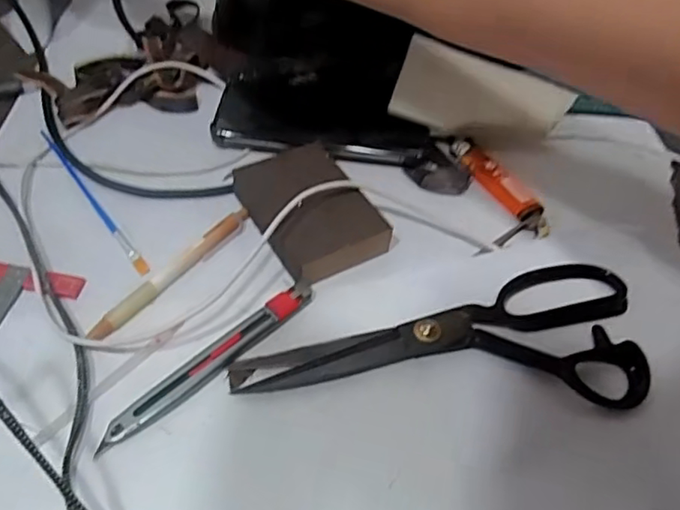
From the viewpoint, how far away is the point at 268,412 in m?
0.325

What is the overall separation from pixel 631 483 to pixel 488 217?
0.195m

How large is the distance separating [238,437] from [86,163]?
0.246 metres

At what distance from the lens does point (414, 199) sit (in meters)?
0.445

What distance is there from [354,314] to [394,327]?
2.5 cm

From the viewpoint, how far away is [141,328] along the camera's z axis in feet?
1.162

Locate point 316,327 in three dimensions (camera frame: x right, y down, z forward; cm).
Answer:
(-1.4, 4.3, 35.9)

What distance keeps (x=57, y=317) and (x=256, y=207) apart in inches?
5.64

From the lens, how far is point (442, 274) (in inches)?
15.38

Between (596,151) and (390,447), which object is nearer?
(390,447)

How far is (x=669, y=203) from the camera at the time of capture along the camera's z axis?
46.0cm

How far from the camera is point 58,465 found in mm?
300

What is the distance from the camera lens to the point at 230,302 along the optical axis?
1.229 feet

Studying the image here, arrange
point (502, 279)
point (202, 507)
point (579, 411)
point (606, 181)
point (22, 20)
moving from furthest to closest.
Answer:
1. point (22, 20)
2. point (606, 181)
3. point (502, 279)
4. point (579, 411)
5. point (202, 507)

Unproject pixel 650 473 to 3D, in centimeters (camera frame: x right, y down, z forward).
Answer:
(15.6, 11.0, 31.0)

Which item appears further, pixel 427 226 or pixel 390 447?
pixel 427 226

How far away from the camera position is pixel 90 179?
427mm

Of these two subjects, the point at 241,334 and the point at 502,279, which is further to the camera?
the point at 502,279

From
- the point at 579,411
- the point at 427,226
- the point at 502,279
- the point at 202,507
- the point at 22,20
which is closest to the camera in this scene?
the point at 202,507

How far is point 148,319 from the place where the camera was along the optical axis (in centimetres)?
36.0

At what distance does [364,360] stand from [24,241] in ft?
0.776

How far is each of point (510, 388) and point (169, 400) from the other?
190mm

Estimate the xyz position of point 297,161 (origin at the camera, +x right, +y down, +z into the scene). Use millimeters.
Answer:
(-29, -63, 403)
